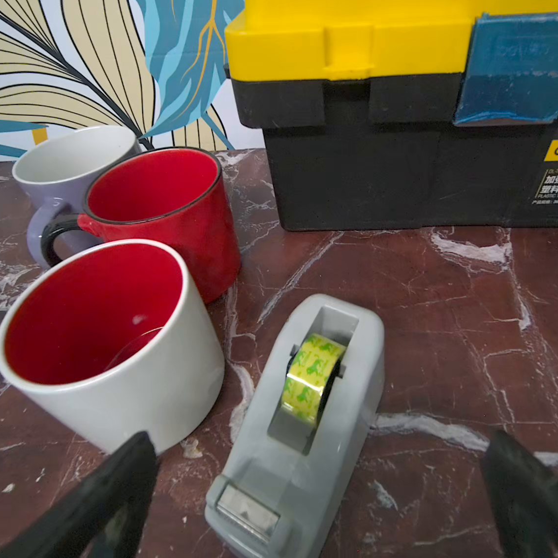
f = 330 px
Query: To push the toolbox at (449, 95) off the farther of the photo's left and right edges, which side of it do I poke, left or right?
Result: right
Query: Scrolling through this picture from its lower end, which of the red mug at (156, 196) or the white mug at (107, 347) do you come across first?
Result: the white mug
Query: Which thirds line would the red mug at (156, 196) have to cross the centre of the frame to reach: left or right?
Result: right
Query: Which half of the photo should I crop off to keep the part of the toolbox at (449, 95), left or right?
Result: left
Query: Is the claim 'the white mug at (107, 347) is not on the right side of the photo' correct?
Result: yes
